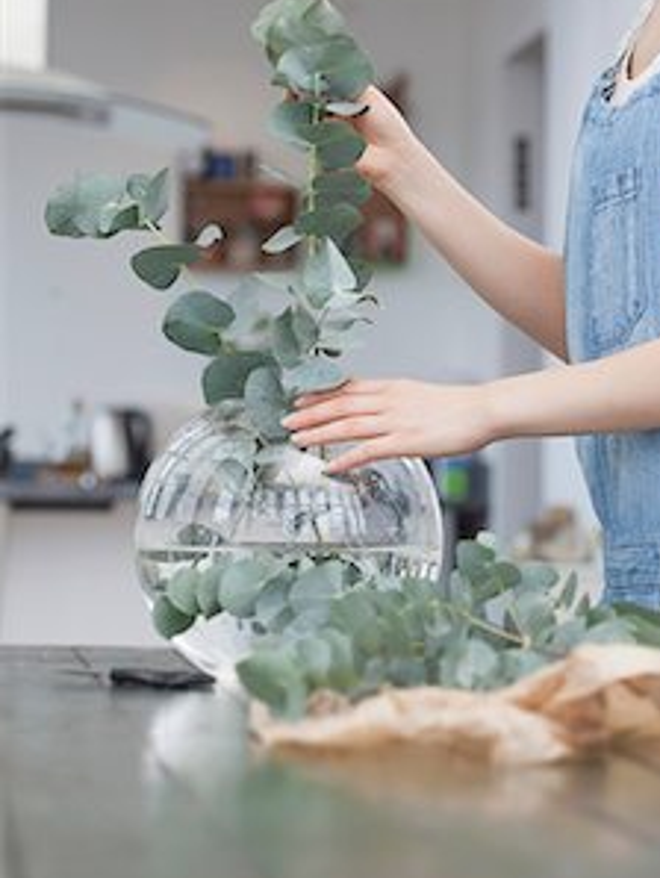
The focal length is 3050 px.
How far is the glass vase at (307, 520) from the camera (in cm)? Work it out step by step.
Edges: (135, 550), (444, 550)
Actual span ≈ 22.2 cm
Span in pixels = 444 - 135 = 309 px
Distance = focal length × actual span / span in pixels = 3050 × 22.2 / 309 = 219.1 cm
